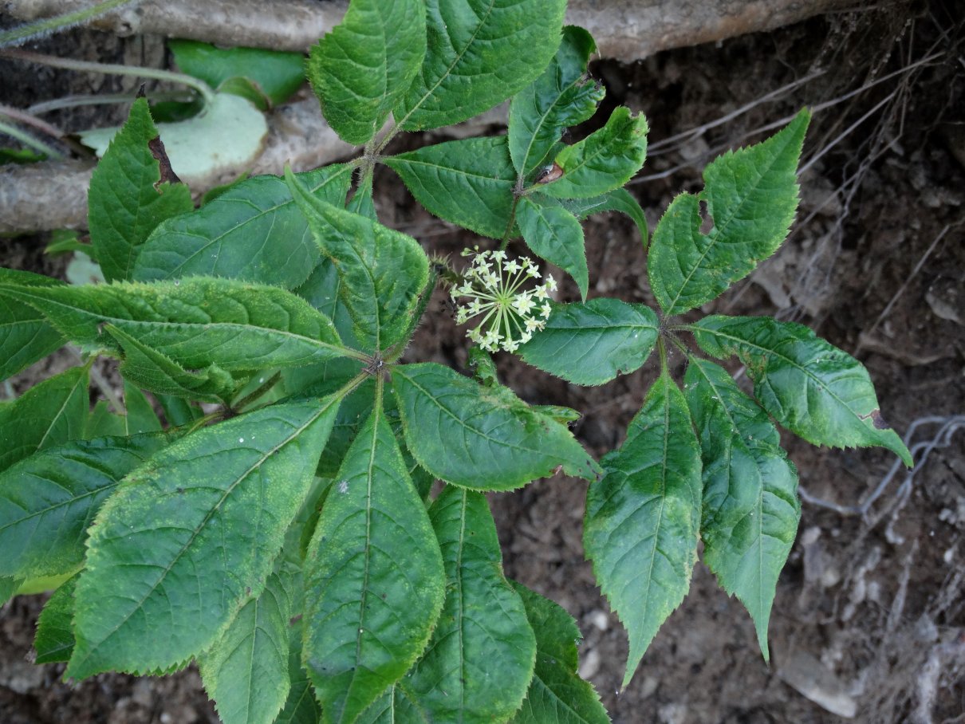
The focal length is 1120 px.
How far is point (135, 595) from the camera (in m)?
0.32
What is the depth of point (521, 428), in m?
0.33
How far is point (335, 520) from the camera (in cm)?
34.3
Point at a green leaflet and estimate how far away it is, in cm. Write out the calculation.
Location: (647, 518)
Edges: (624, 686), (665, 371)
Apparent span = sqrt((665 - 624)^2 + (686 - 371)^2) = 318 px
True span ≈ 10.4 cm
Depth = focal length * true span / apparent span = 1120 * 10.4 / 318 = 36.6 cm
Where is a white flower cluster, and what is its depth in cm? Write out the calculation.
Location: (502, 299)
Edges: (477, 246), (522, 344)
Apparent span = sqrt((522 - 477)^2 + (344 - 246)^2) = 108 px
True span ≈ 3.8 cm
Depth = focal length * true span / apparent span = 1120 * 3.8 / 108 = 39.4 cm
